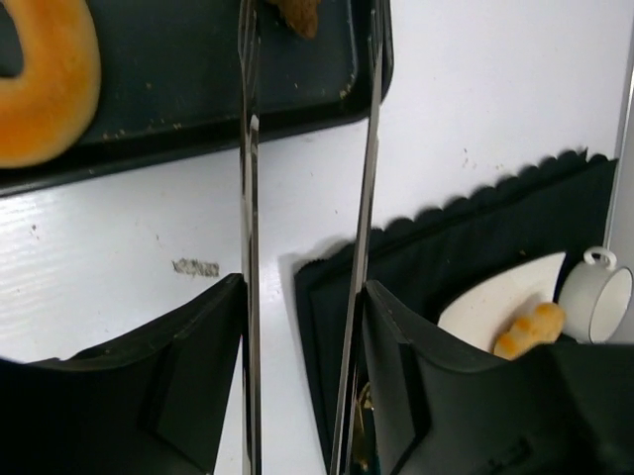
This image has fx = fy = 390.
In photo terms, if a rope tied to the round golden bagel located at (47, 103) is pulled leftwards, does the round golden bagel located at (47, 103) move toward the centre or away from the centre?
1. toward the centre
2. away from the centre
2

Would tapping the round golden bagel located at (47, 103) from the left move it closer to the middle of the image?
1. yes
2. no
1

